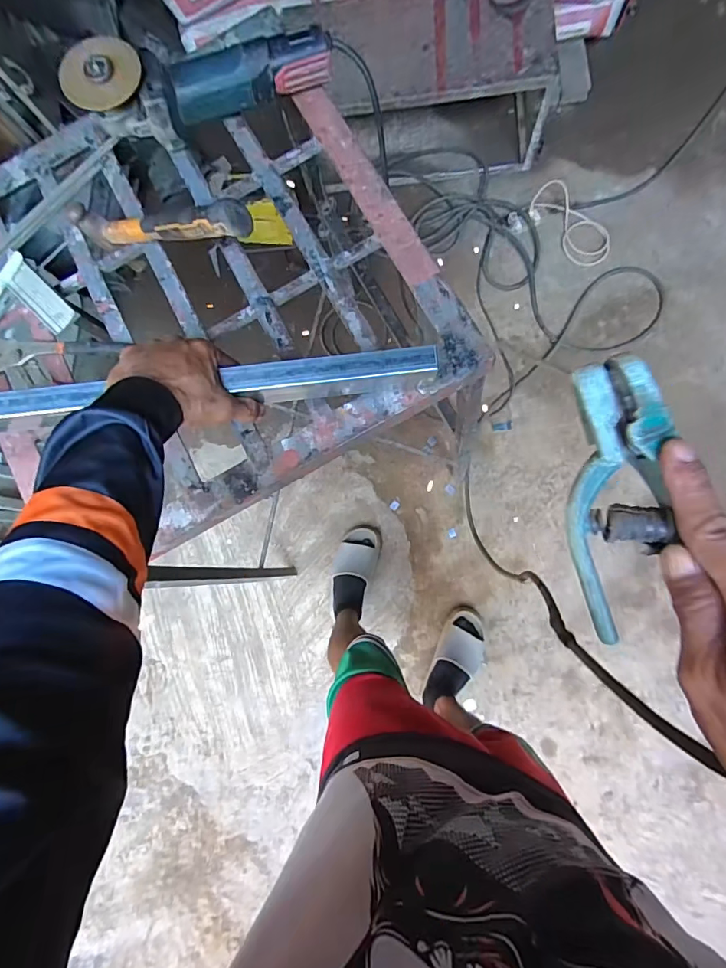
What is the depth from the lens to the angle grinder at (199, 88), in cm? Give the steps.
Opposite edges: (68, 56), (330, 44)
Physical size across the view ~ 28.4 cm
Size in pixels = sqrt((330 - 68)**2 + (56 - 44)**2) = 262 px
Focal length ~ 470 px
Depth = focal length * physical size / size in pixels = 470 * 28.4 / 262 = 50.9 cm
